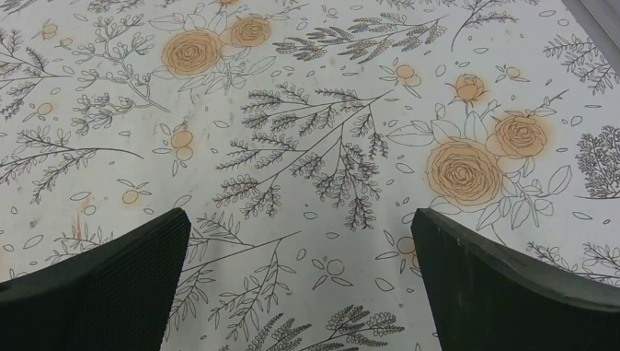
- Relative to the point at (233,349), how far back does the point at (42,15) sit?
- 9.6 centimeters
- Depth to the point at (466,235), please.
- 11.7 centimeters
- Tell me the distance from the camera to the point at (356,16).
- 26.2 centimeters
- Seen from the camera, which is farther off, the point at (590,236) or the point at (337,92)?
- the point at (337,92)
- camera to the point at (192,82) distance pls
- 24.4 centimeters
